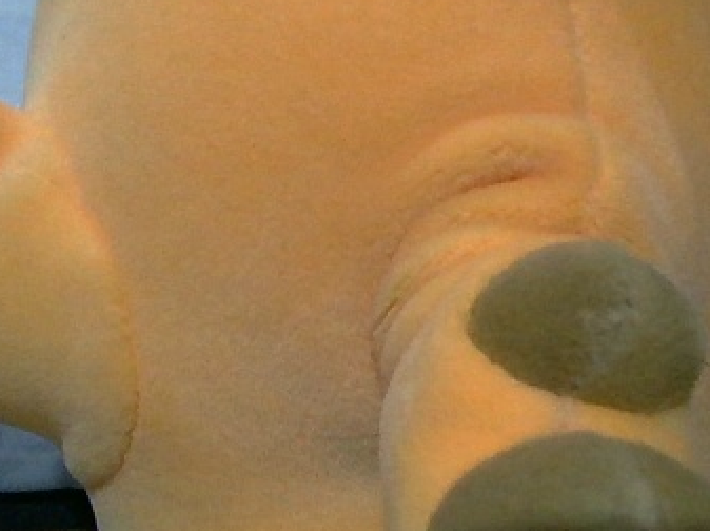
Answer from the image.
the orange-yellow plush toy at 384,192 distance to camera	9.4cm.
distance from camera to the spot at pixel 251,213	10.1cm.
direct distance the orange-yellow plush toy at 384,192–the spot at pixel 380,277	0.9cm.
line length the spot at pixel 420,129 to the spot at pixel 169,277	3.8cm.
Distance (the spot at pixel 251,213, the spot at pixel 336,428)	2.7cm.
